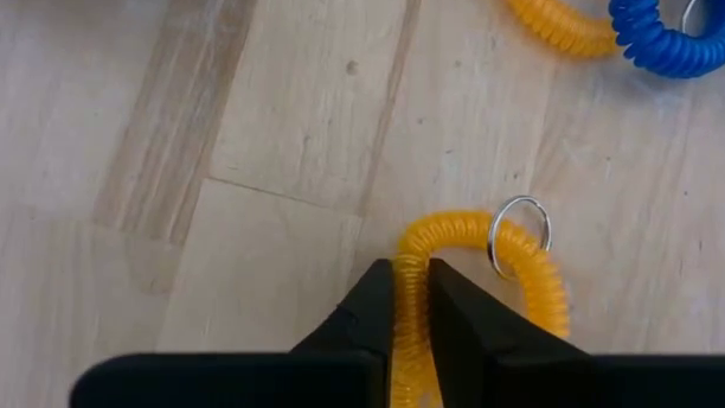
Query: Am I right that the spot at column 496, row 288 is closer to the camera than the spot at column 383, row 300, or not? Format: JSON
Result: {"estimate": false}
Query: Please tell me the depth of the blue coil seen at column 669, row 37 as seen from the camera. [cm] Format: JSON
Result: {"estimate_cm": 10.0}
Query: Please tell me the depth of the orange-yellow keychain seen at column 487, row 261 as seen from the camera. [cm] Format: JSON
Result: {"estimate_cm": 11.1}
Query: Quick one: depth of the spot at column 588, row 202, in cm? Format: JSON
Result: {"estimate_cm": 11.9}
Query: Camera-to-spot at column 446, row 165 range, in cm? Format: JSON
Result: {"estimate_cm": 11.5}
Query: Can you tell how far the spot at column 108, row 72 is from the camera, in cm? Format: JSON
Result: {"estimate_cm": 10.8}
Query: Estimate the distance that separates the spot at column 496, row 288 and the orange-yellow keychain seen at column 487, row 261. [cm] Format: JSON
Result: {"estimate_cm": 0.9}
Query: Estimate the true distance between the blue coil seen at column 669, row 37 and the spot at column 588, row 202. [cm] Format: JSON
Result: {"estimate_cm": 4.9}
